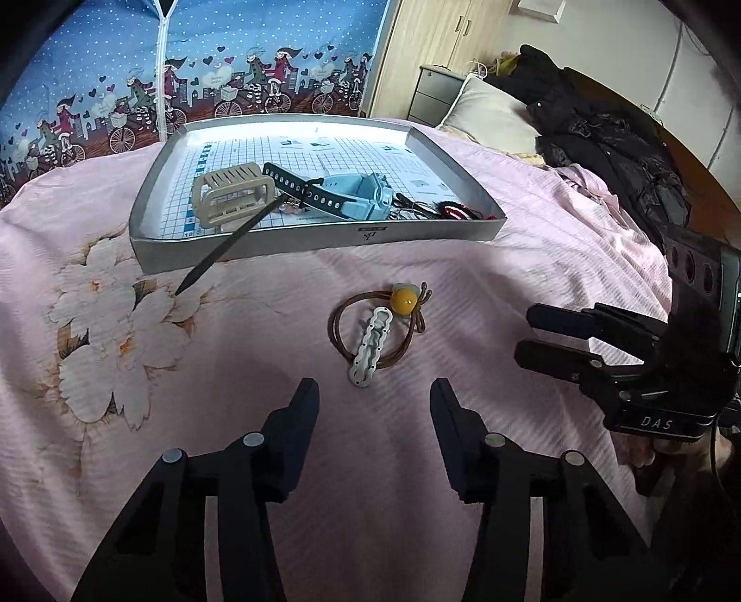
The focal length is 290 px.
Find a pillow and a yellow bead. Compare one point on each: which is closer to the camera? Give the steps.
Pillow: pixel (482, 111), depth ≈ 67.9 cm
Yellow bead: pixel (402, 297), depth ≈ 18.4 cm
Depths: 18.4 < 67.9
Closer: yellow bead
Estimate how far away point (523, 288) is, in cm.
24.5
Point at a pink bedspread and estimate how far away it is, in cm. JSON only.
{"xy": [191, 373], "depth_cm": 12.9}
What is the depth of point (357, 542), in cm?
9.4
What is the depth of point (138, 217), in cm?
15.8
